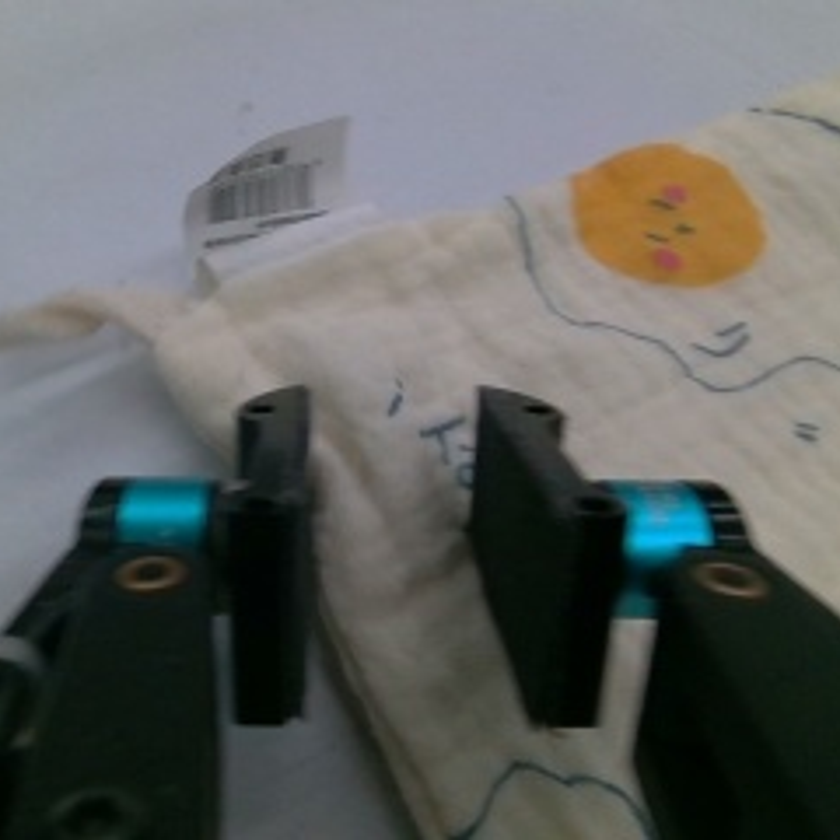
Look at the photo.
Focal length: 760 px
Estimate the real-world distance between the cloth at <768, 295> and the small white label at <278, 183>. Answer in a sentence.
=> The cloth at <768, 295> and the small white label at <278, 183> sit about 3.5 inches from each other.
I'm curious how wide the small white label is. Tell me briefly.
=> Width-wise, the small white label comes in at 0.5 inches.
